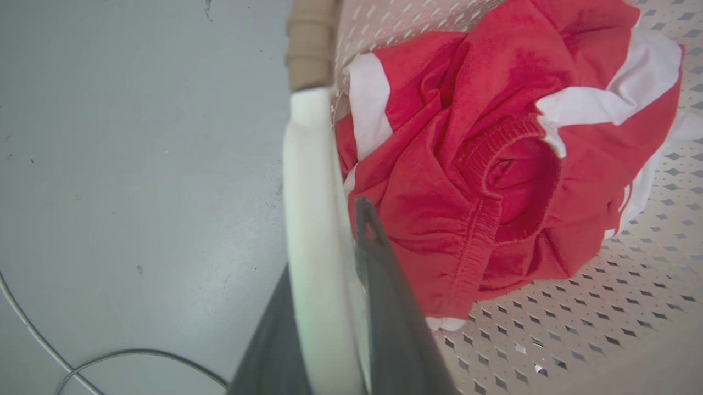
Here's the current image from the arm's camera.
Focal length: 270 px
Range to pixel 167,195?
=> about 38.2cm
how far pixel 122,214 from pixel 181,251
=> about 9.9cm
Give me the range from the camera to pixel 122,214.
=> about 37.8cm
What's the distance between pixel 167,195 and pixel 58,135?
=> about 18.4cm
So is pixel 155,317 further from the camera than 30cm, would you say?
=> yes
I'd like the distance from the camera to pixel 181,251.
=> about 38.6cm
